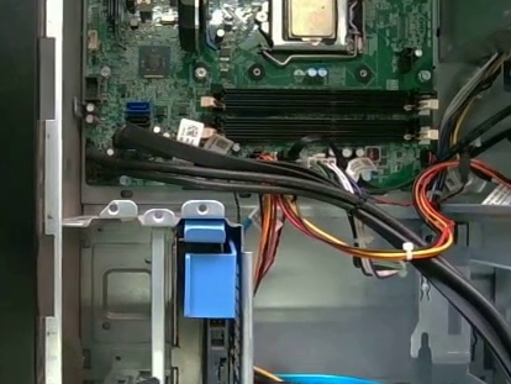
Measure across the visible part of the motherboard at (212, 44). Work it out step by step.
Physical size: about 24.2 cm
Edge pixels: (85, 44), (432, 44)
Apparent size = 432 - 85 = 347 px
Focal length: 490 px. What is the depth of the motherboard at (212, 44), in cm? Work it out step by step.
Depth = focal length * physical size / apparent size = 490 * 24.2 / 347 = 34.2 cm
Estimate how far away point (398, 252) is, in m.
0.26
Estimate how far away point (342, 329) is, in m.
0.35
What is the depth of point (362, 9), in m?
0.34
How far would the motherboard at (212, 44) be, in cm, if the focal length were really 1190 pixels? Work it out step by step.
Depth = focal length * physical size / apparent size = 1190 * 24.2 / 347 = 83.0 cm
